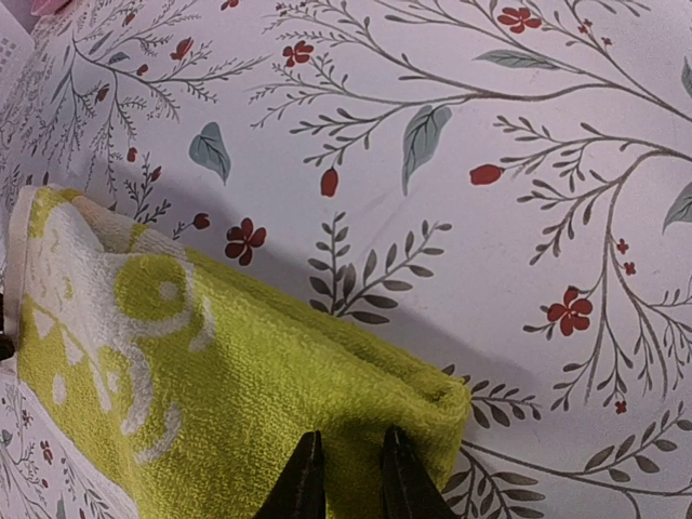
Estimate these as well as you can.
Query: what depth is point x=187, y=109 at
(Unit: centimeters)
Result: 15.2 centimeters.
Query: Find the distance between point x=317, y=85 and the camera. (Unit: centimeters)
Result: 13.0 centimeters.
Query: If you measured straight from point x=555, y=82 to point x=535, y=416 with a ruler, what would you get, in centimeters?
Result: 10.5 centimeters.
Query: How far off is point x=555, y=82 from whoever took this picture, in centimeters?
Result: 10.1 centimeters.
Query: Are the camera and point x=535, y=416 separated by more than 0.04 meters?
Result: Yep.
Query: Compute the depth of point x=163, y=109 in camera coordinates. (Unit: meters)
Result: 0.159 meters.
